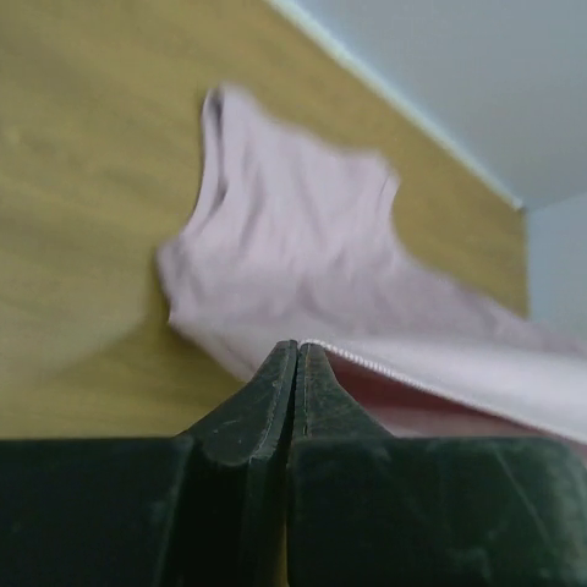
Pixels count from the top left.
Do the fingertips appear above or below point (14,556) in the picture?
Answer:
above
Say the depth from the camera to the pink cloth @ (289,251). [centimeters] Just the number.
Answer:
52.2
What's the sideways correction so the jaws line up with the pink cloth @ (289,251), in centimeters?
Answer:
left: 2.5
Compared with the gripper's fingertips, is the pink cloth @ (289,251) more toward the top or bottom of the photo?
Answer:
top
